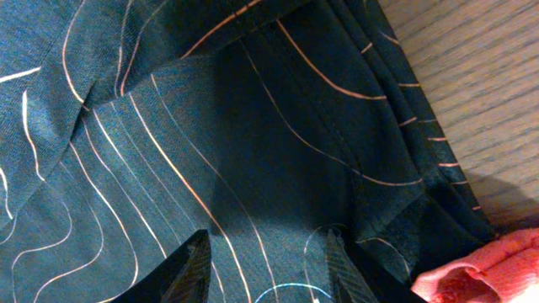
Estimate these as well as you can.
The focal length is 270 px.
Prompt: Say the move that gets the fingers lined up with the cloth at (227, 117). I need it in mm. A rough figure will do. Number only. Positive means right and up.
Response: [-13, 43]

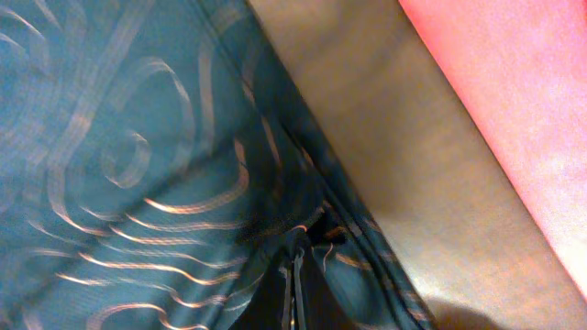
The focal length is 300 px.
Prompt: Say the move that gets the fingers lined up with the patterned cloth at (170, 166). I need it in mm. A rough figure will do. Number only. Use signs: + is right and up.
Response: [-53, 16]

